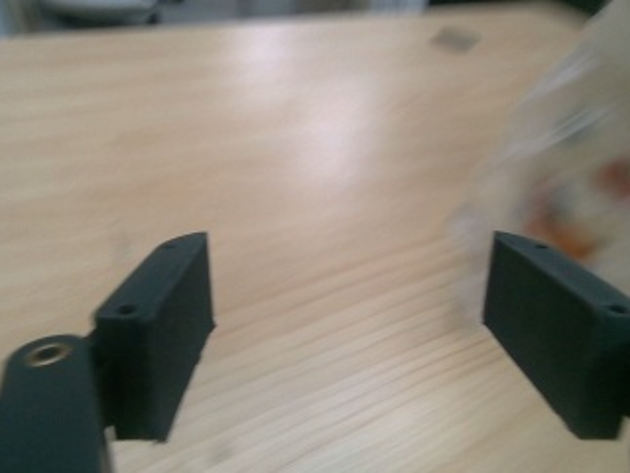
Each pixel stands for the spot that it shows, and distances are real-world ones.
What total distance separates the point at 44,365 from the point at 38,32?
176.0cm

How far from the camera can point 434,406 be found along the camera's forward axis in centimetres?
18.7

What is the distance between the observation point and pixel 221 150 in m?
0.29

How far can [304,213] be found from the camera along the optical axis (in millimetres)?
255

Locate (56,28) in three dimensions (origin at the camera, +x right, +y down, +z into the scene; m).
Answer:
(-0.998, -0.801, 1.613)

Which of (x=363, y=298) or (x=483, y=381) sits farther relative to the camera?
(x=363, y=298)

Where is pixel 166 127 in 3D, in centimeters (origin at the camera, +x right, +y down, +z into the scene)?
(-10.4, -7.7, 29.7)

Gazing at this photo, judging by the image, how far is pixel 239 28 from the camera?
16.56 inches

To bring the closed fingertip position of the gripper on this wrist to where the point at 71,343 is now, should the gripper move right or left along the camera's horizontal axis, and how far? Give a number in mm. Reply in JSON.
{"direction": "left", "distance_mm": 44}

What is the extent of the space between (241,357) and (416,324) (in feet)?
0.29

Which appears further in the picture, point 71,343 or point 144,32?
point 144,32

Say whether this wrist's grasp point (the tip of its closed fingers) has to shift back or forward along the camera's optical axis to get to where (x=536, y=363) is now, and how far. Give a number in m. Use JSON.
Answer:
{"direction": "back", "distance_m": 0.028}

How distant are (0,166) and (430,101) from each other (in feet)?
1.03

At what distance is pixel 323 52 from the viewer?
1.323ft

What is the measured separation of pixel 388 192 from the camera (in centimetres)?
27.6

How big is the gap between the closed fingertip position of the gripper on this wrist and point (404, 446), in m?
0.10

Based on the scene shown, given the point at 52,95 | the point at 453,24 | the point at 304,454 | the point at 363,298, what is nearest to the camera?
the point at 304,454

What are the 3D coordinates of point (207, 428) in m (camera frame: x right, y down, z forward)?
(-0.043, 0.077, 0.170)

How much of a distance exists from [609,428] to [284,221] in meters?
0.19

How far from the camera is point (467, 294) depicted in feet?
0.75

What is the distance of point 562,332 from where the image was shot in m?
0.08

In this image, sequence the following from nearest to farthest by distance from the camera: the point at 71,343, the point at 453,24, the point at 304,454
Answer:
the point at 71,343, the point at 304,454, the point at 453,24

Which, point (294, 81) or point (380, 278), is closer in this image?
point (380, 278)

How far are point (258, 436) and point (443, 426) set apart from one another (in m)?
0.08

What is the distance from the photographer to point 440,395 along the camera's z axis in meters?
0.19

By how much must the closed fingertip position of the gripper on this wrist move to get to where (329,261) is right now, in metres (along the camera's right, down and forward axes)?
(0.001, 0.006, 0.121)

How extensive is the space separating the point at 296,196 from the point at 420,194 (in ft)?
0.27
